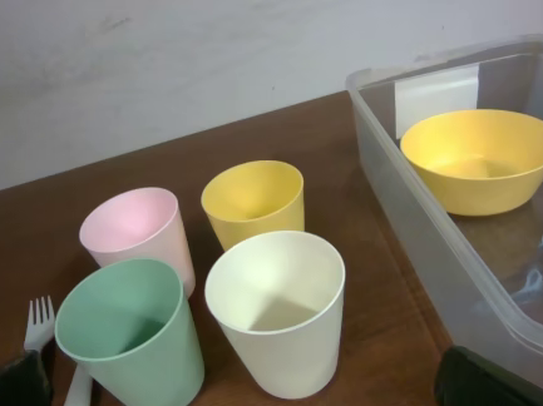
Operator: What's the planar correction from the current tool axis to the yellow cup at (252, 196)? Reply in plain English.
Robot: It's 0.1 inches right and 2.1 inches down in the gripper's frame.
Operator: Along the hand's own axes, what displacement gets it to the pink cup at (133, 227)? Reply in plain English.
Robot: In the end effector's own frame, reaching the pink cup at (133, 227) takes a move of 3.8 inches left, 3.1 inches down and 9.2 inches forward.
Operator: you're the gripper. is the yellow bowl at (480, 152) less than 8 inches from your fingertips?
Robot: No.
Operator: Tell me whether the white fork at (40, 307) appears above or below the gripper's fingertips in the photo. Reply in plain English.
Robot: In the photo, the white fork at (40, 307) is above the gripper's fingertips.
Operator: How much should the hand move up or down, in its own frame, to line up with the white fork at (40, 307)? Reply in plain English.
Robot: The TCP, moving up or down in the gripper frame to center on the white fork at (40, 307), needs to go 6.3 inches down.
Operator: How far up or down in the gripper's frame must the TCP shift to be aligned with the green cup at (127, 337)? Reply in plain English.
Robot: For the arm to point straight at the green cup at (127, 337), its up/down shift in the end effector's frame is 5.0 inches down.
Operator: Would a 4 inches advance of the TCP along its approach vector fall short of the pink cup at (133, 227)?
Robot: Yes.
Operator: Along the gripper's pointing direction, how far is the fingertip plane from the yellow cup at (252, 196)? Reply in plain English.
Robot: I'd say 9.6 inches.
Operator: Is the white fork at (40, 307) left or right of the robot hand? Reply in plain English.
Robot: Going by the photo, left.
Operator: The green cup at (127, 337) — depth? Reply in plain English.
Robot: It's 11.5 inches away.
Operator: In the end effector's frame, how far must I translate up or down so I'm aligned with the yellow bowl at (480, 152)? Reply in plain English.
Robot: Move the gripper 1.4 inches down.
